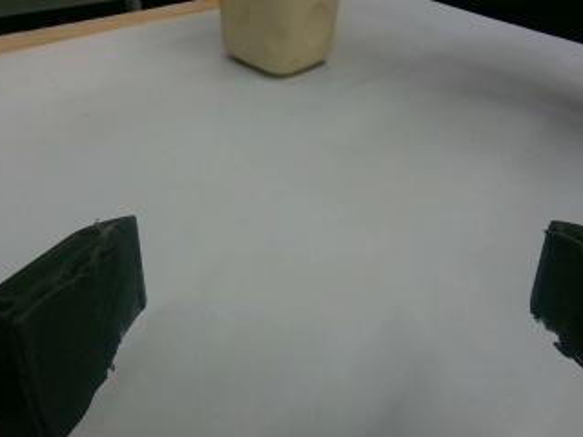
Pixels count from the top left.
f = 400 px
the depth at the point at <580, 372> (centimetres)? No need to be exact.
16

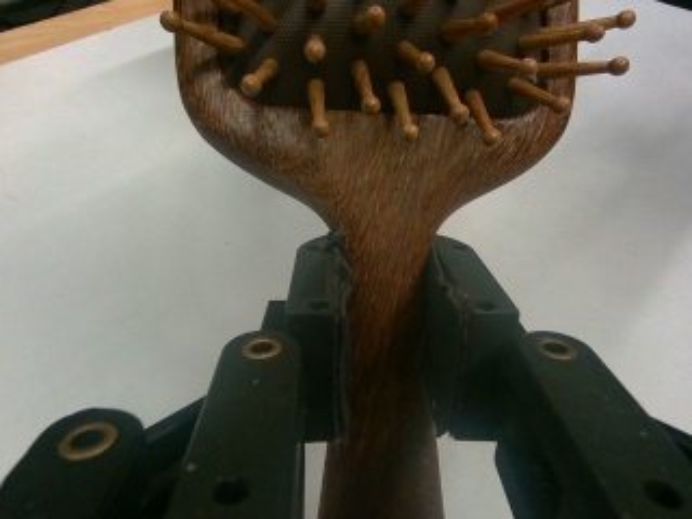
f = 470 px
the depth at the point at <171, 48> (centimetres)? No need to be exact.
33

